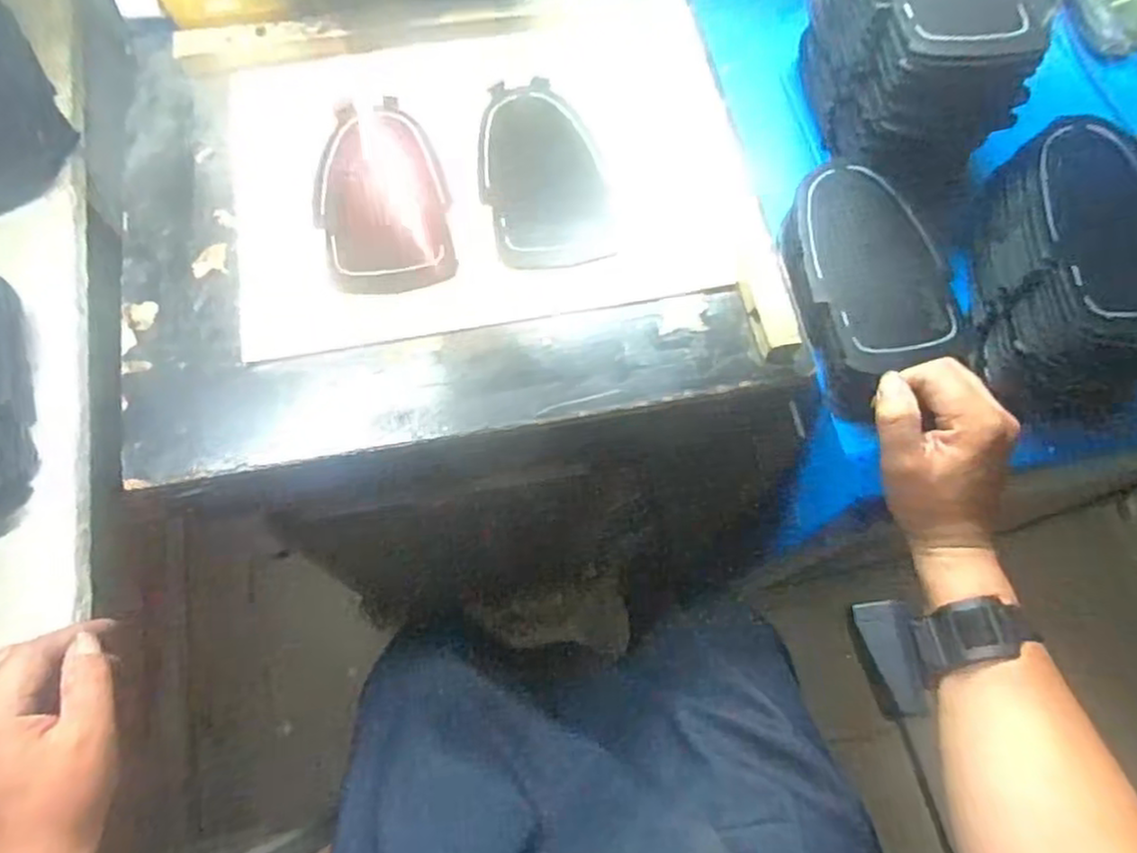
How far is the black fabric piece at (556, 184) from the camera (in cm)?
51.8
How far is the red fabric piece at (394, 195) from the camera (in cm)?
50.7
